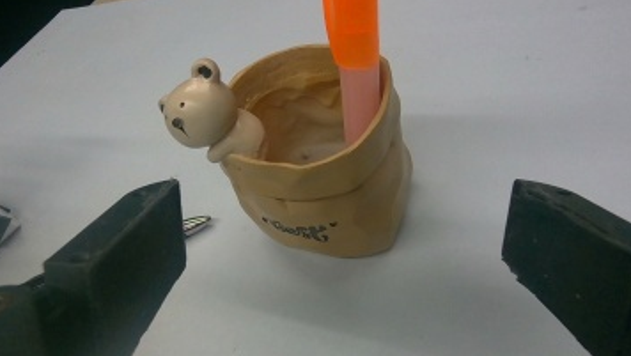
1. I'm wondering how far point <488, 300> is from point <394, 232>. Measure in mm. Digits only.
46
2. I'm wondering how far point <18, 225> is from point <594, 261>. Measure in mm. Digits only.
349
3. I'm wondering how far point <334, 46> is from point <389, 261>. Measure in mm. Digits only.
102
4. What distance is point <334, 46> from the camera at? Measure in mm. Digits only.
122
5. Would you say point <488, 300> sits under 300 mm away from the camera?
Yes.
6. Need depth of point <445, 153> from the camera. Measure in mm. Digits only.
202
